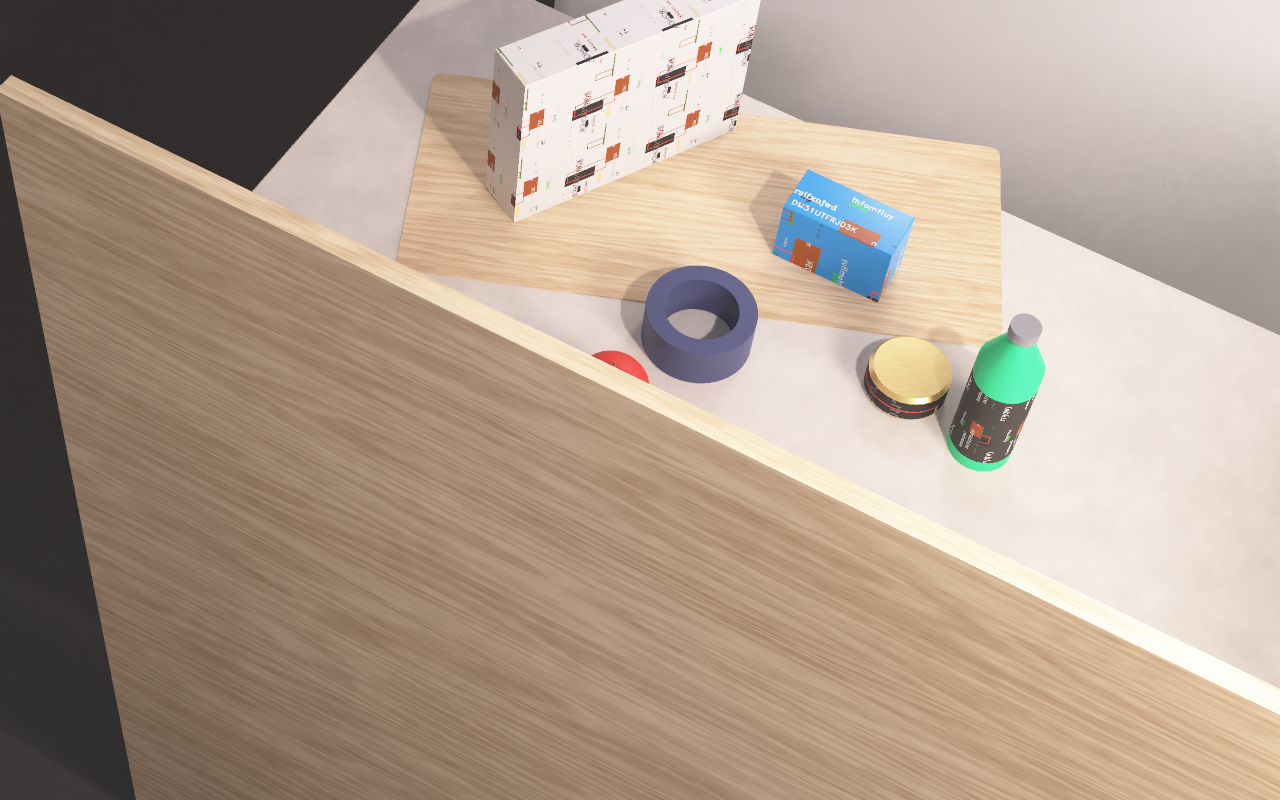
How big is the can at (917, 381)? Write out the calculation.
Real span ≈ 8.2 cm
Opposite edges: (868, 364), (947, 391)
Span in the image = √((947 − 868)² + (391 − 364)²) = 83 px
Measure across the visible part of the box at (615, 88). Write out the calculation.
Real span ≈ 29.9 cm
Opposite edges: (489, 142), (753, 31)
Span in the image = √((753 − 489)² + (142 − 31)²) = 286 px
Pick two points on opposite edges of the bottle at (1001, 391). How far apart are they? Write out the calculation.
Real span ≈ 6.4 cm
Opposite edges: (968, 379), (1031, 403)
Span in the image = √((1031 − 968)² + (403 − 379)²) = 67 px
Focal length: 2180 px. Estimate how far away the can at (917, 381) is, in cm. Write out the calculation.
Distance = focal length × real span / span in the image = 2180 × 8.2 / 83 = 215.4 cm
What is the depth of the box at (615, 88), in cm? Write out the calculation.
Distance = focal length × real span / span in the image = 2180 × 29.9 / 286 = 227.9 cm
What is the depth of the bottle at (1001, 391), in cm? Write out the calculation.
Distance = focal length × real span / span in the image = 2180 × 6.4 / 67 = 208.2 cm
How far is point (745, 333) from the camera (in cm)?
216.3
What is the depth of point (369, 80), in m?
2.378
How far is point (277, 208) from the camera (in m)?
1.709
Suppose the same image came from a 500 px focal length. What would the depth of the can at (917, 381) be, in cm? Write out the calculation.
Distance = focal length × real span / span in the image = 500 × 8.2 / 83 = 49.4 cm
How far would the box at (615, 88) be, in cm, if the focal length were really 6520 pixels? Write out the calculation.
Distance = focal length × real span / span in the image = 6520 × 29.9 / 286 = 681.6 cm
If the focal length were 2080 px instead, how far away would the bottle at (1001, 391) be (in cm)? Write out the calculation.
Distance = focal length × real span / span in the image = 2080 × 6.4 / 67 = 198.7 cm
